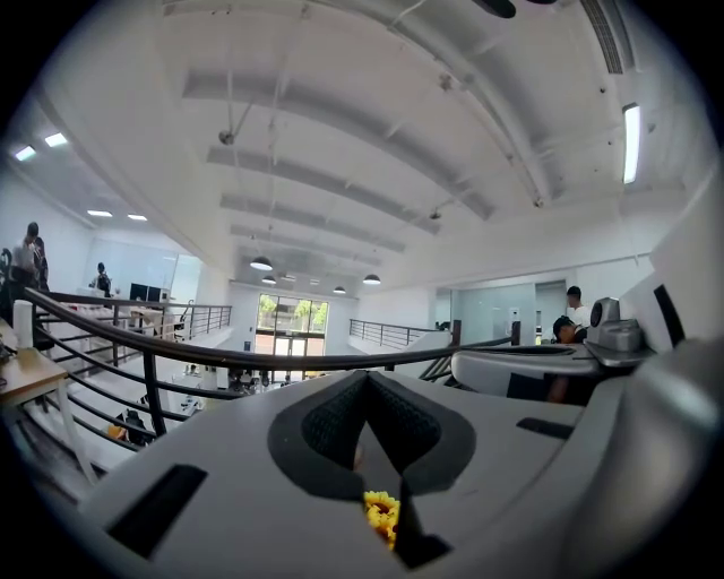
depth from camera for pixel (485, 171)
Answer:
Roughly 218 cm.
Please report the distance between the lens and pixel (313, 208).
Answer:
Estimated at 377 cm.
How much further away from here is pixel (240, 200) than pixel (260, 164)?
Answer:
Pixel (240, 200) is 85 cm farther back.
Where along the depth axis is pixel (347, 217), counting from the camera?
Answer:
It's about 412 cm away.
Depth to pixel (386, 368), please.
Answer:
Approximately 107 cm.
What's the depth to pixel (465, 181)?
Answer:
249 cm, roughly.
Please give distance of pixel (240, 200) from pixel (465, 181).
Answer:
Roughly 468 cm in a straight line.
